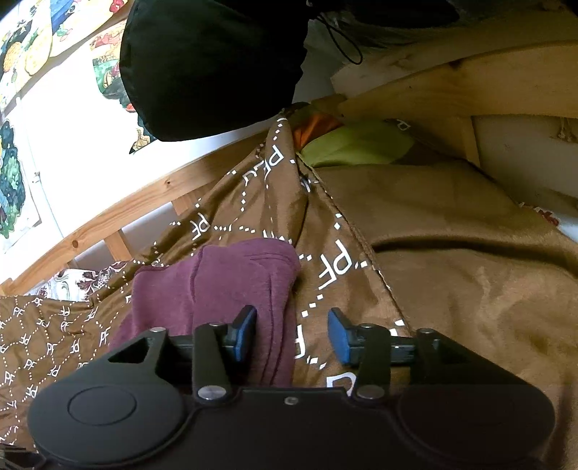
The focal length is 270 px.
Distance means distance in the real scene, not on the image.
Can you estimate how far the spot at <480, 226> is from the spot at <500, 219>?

I get 2.0 cm.

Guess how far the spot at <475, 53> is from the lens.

13.7 cm.

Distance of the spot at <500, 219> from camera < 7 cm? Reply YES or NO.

NO

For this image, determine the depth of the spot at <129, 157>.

Roughly 50.0 cm.

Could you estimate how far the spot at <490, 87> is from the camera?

About 14.4 cm from the camera.

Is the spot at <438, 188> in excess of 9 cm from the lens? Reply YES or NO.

YES

